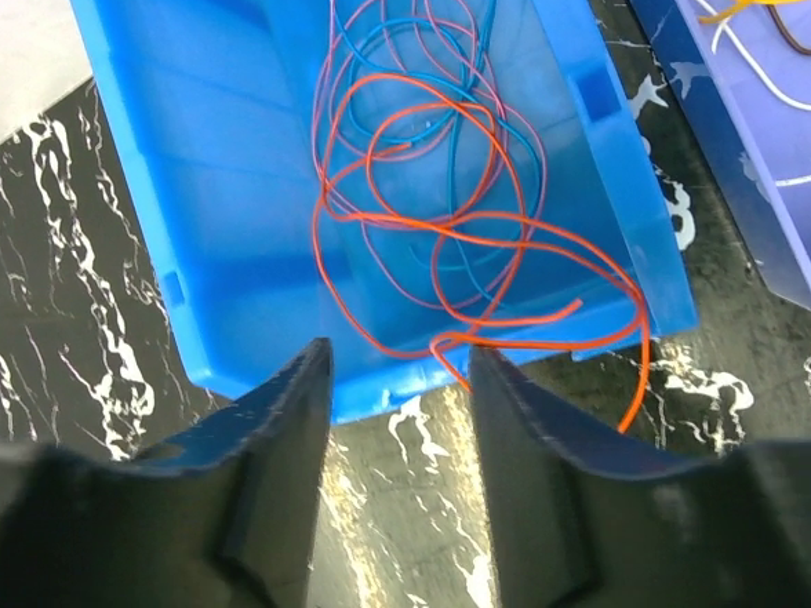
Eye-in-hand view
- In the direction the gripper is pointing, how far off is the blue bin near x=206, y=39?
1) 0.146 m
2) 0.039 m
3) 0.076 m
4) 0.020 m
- 1)
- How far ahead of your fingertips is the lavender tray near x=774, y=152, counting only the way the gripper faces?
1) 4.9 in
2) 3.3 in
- 2)
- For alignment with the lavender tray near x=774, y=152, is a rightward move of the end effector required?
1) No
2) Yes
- 2)
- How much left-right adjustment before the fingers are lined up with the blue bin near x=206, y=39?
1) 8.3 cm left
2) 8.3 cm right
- 1)
